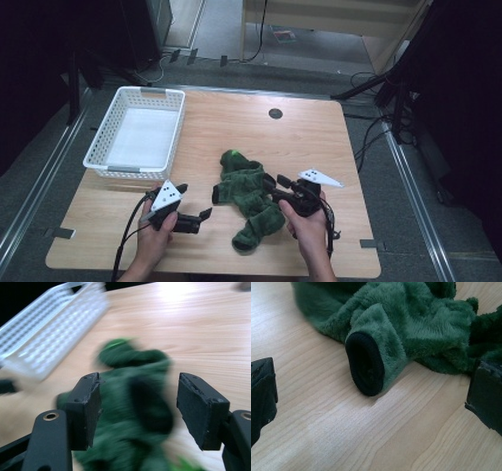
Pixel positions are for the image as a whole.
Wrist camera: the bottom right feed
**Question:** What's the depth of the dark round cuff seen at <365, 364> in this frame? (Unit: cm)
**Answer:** 16.9 centimetres or so.

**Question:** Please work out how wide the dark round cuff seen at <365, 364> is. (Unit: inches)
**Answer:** Around 1.1 inches across.

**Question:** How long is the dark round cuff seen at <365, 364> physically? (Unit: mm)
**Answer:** Best guess, 54 millimetres.

